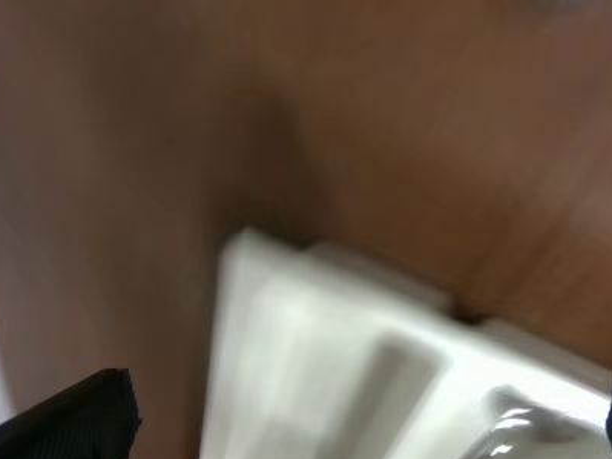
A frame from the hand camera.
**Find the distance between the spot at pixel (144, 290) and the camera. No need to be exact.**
About 39 cm.

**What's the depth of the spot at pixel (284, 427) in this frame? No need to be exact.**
About 42 cm.

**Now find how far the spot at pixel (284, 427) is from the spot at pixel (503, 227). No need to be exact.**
About 27 cm.

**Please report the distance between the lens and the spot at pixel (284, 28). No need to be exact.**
About 23 cm.

